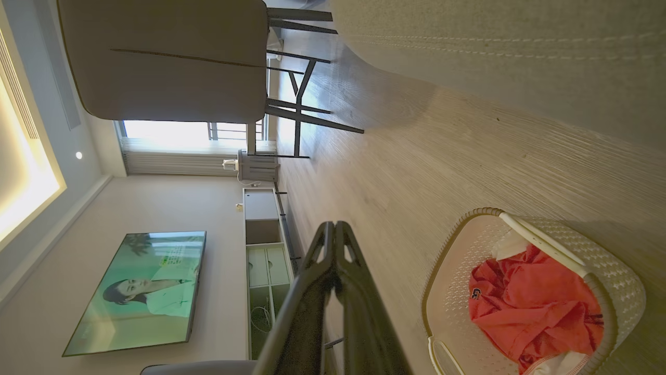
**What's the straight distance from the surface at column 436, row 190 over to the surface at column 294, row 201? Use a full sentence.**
The straight-line distance between the surface at column 436, row 190 and the surface at column 294, row 201 is 2.17 meters.

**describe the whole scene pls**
The view is rotated, showing a room with a wood-look floor, a wall-mounted screen above a low cabinet, and a window with curtains at the far end. A pale woven basket holding red and white fabric sits on the floor near a dark gripper. A brown-grey chair with dark legs and part of a light fabric seat are also in view.

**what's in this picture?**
A living room seen sideways from a gripper camera, with a basket of clothes on the floor, chairs, and a TV on the wall.

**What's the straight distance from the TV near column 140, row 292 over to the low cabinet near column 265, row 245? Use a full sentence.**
Between the TV near column 140, row 292 and the low cabinet near column 265, row 245, the distance is 1.05 meters.

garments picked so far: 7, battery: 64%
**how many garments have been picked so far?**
7 garments

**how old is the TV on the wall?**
Can't tell its age from a photo.

